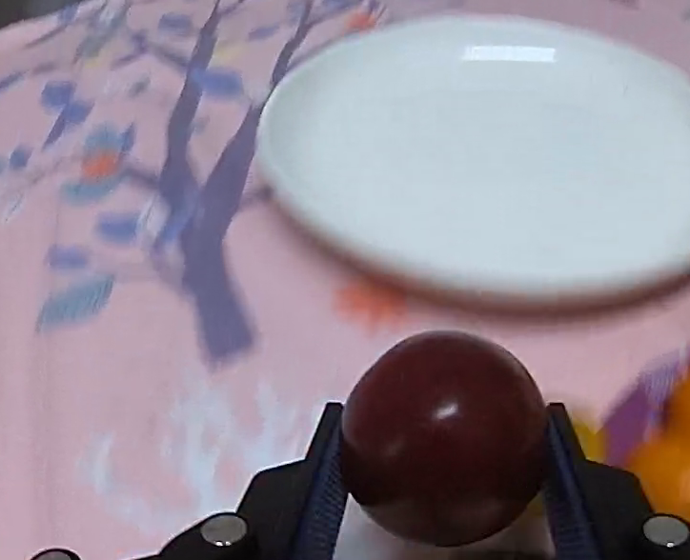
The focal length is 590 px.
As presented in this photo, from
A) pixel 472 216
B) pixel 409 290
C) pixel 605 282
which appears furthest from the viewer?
pixel 472 216

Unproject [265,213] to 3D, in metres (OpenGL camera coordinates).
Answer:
(-0.039, 0.032, -0.285)

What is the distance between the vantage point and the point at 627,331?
0.705 ft

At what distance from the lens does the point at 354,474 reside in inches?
4.08

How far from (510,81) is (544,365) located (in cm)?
22.1

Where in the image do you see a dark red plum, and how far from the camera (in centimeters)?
(444, 452), 9.2 centimeters

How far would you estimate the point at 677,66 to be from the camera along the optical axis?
1.217 ft

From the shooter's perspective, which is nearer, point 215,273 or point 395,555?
point 395,555

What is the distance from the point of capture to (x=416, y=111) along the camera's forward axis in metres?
0.337

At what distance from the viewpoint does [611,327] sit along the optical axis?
21.7 centimetres

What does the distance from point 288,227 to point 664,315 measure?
174mm

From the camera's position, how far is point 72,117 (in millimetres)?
374

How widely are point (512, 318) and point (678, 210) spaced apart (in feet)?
0.374

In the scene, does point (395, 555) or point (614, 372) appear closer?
point (395, 555)

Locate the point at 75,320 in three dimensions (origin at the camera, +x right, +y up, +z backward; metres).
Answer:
(-0.125, -0.018, -0.250)

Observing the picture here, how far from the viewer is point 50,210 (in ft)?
1.009

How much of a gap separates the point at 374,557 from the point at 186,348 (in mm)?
114

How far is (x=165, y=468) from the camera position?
7.80 inches
